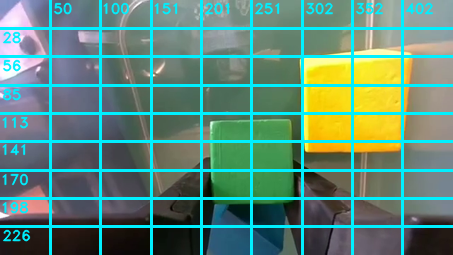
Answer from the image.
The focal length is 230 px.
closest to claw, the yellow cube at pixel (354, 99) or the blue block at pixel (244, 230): the blue block
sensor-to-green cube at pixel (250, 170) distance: 8.1 cm
